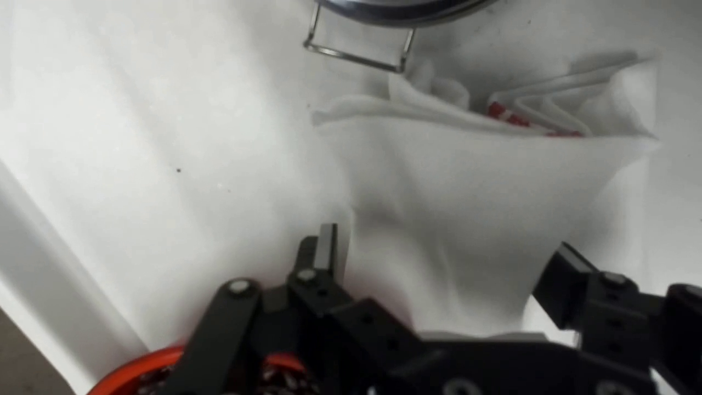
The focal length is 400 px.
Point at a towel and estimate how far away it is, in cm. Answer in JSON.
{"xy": [476, 187], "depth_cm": 14.6}
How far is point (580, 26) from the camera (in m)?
0.15
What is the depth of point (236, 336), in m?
0.09
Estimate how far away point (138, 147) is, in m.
0.18
